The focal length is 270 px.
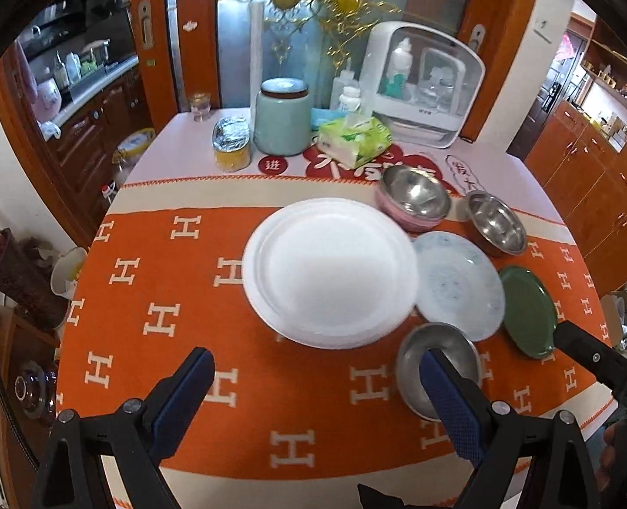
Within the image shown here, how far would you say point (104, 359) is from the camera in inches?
9.78

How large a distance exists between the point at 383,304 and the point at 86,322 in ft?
1.36

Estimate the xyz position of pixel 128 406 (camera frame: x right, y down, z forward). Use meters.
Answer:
(-0.061, 0.048, 0.061)

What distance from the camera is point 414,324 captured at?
1.072 feet

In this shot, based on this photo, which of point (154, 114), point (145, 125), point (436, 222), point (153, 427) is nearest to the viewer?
point (153, 427)

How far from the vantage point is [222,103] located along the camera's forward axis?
24.57 inches

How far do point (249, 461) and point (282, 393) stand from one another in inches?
3.49

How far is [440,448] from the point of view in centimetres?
23.3

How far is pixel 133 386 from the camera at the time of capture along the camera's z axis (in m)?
0.24

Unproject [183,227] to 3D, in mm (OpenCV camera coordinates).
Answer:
(-198, -44, 377)

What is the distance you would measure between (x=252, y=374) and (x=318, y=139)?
43.9cm

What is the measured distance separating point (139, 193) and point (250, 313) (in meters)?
0.33

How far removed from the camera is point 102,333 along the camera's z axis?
26.7 centimetres

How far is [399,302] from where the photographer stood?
310mm

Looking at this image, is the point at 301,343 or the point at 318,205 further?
the point at 318,205

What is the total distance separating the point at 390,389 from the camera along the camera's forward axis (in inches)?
10.90

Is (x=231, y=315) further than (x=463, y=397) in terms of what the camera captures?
Yes

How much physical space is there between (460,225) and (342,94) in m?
0.40

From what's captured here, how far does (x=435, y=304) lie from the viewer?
13.42 inches

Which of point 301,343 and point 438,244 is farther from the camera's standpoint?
point 438,244

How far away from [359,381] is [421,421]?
0.10m

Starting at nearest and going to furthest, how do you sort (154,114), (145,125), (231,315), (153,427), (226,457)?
1. (153,427)
2. (226,457)
3. (231,315)
4. (154,114)
5. (145,125)

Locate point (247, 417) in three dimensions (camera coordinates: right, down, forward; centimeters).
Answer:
(-7.2, 17.3, 24.3)
